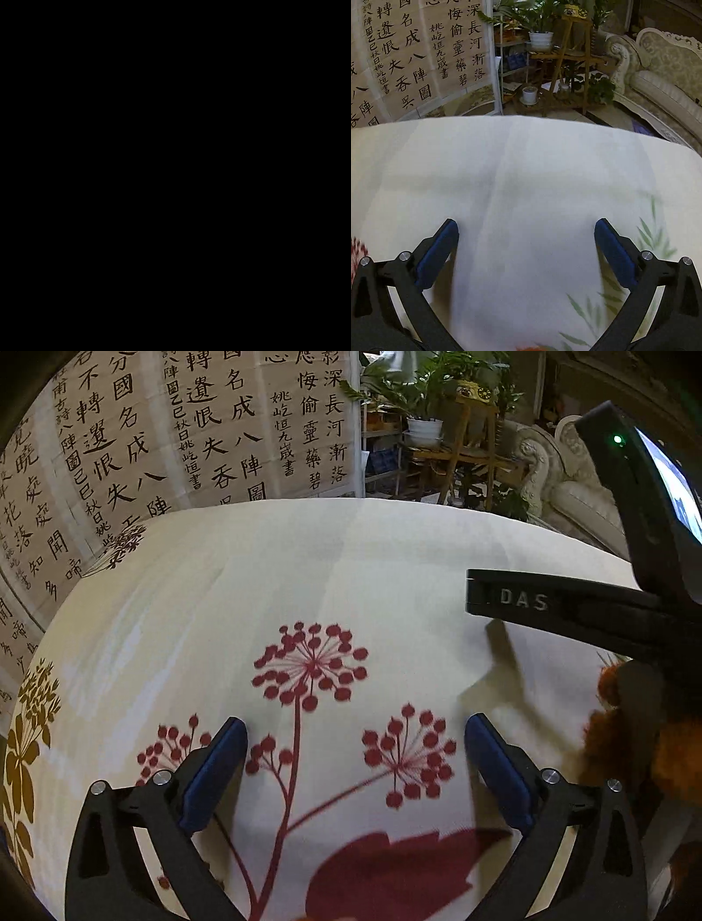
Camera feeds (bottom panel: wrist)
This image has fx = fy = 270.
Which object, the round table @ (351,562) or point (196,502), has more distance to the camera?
point (196,502)

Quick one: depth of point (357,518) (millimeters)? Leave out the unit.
215

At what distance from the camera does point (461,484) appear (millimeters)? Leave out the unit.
1064

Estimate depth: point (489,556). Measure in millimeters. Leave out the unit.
185

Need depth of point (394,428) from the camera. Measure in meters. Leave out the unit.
0.977

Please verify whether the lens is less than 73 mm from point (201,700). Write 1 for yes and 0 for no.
0

